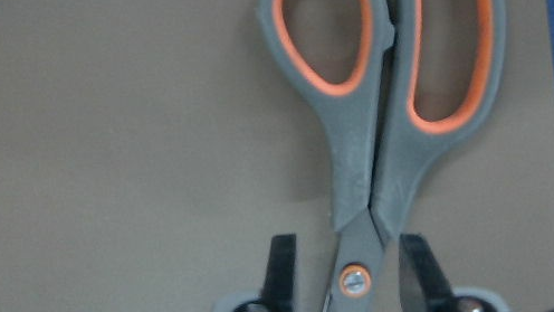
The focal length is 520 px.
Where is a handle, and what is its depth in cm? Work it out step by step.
Position in the image: (414, 140)
Opposite edges: (394, 74), (497, 84)
Apparent span = √((497 - 394)² + (84 - 74)²) = 103 px
Actual span ≈ 3.5 cm
Depth = focal length × actual span / apparent span = 520 × 3.5 / 103 = 17.7 cm
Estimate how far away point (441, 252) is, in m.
0.179
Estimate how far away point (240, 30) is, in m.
0.172
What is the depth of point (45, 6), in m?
0.171
